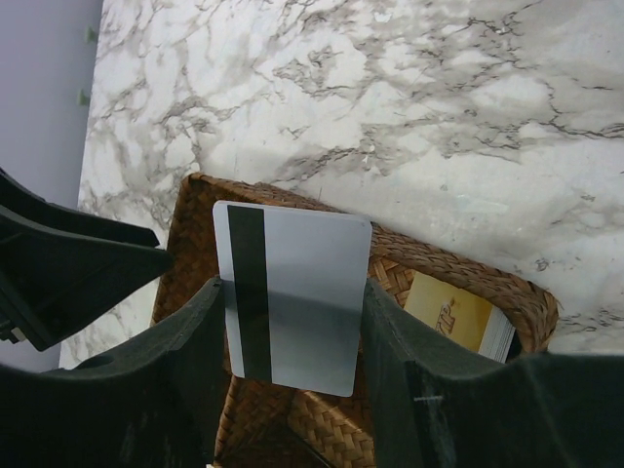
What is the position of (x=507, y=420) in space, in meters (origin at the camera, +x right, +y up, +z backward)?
(0.019, -0.018, -0.037)

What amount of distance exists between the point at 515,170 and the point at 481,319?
0.301ft

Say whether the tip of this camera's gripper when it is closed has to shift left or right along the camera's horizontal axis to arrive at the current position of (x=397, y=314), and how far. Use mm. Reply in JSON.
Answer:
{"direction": "right", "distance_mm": 28}

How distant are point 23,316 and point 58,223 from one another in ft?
0.287

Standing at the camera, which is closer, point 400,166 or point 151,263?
point 151,263

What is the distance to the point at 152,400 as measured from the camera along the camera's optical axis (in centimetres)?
6.4

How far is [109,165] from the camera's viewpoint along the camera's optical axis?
54.6 cm

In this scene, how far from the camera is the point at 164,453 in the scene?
0.234ft

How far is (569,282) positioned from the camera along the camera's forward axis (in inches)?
8.27

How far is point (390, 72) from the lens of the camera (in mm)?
282

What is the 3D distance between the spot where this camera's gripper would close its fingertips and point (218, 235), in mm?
37

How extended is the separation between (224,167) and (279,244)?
0.283 meters

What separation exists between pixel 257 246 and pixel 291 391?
0.225 metres

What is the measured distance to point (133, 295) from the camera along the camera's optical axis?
494 millimetres

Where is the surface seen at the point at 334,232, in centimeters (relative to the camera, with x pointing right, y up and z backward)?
(0.6, 0.1, -12.5)

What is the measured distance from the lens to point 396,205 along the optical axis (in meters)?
0.275

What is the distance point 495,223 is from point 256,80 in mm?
257

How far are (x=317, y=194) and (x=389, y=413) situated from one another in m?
0.249

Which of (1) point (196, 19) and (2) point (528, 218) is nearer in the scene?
(2) point (528, 218)

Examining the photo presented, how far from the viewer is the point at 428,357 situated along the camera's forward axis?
7.2cm

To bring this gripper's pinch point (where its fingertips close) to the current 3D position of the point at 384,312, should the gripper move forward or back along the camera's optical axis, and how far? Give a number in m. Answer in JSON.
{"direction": "back", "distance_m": 0.046}

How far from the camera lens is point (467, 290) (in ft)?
0.576

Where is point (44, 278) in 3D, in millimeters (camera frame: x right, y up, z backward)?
(-150, -23, -210)

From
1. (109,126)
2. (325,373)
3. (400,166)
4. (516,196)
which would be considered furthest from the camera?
(109,126)

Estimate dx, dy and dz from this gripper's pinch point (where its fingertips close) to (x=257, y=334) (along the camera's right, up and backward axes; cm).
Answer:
(-1.7, -1.9, -0.3)

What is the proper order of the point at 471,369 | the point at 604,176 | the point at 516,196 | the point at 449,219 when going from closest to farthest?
the point at 471,369 → the point at 604,176 → the point at 516,196 → the point at 449,219

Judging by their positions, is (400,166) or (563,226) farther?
(400,166)
